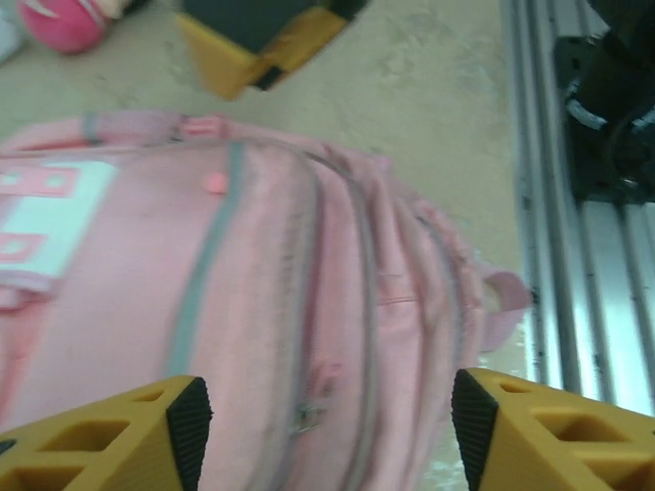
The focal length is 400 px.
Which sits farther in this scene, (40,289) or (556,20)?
(556,20)

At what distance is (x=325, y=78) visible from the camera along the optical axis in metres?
0.426

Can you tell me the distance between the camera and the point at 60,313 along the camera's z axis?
0.686 ft

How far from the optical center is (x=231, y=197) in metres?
0.228

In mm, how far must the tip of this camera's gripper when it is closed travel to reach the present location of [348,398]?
103

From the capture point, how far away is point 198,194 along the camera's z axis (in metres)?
0.235

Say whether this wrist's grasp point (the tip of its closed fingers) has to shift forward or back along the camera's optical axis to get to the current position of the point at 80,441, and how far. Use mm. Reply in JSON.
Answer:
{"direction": "back", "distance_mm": 23}

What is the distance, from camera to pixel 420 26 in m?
0.456

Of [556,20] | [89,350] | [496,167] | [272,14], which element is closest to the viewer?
[272,14]

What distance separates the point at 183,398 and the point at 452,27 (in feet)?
1.615

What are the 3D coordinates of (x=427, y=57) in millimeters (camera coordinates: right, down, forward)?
(111, -201, 426)

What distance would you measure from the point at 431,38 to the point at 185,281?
393 mm

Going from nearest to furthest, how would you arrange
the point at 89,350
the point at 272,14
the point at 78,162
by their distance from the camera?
the point at 272,14, the point at 89,350, the point at 78,162

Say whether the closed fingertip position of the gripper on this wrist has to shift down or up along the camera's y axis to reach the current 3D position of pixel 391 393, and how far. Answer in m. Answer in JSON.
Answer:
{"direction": "down", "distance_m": 0.039}

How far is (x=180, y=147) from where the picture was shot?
10.26 inches

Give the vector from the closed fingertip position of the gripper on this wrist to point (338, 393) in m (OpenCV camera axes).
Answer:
(0.005, 0.035, 0.096)

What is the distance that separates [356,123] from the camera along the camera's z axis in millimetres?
387

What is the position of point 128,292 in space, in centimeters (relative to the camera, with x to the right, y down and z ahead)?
(-10.2, 2.4, 20.8)

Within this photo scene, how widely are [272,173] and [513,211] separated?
0.669 feet

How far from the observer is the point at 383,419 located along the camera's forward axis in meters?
0.194

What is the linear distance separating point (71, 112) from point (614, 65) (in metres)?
0.517

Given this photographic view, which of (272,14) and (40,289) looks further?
(40,289)

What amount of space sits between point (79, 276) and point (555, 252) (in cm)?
32.2

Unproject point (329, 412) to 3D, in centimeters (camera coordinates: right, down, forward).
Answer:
(0.2, 7.8, 18.7)

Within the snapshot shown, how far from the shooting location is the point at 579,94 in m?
0.326

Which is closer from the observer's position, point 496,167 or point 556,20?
point 496,167

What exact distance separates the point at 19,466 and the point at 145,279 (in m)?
0.160
